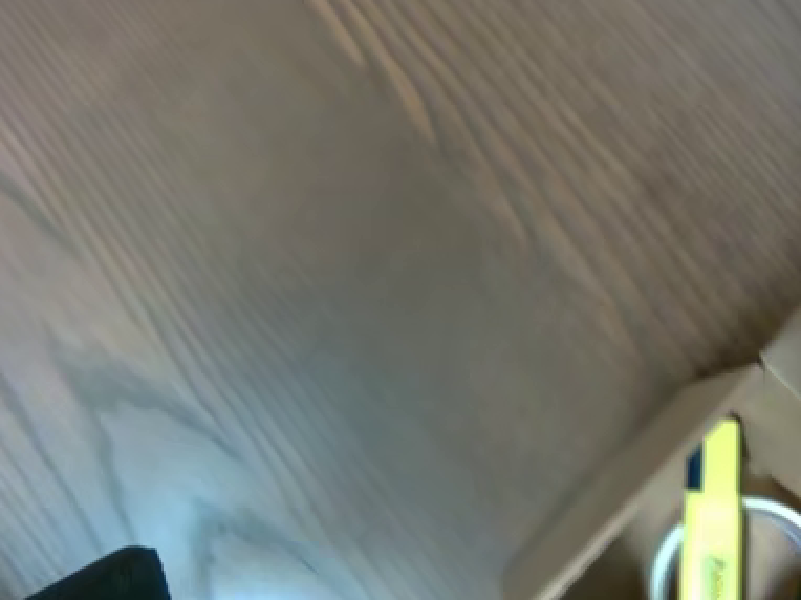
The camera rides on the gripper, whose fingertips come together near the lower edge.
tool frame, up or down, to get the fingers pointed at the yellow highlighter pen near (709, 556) Down.
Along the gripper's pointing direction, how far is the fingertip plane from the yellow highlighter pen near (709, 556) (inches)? 6.1 inches.
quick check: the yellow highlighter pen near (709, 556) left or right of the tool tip Right.
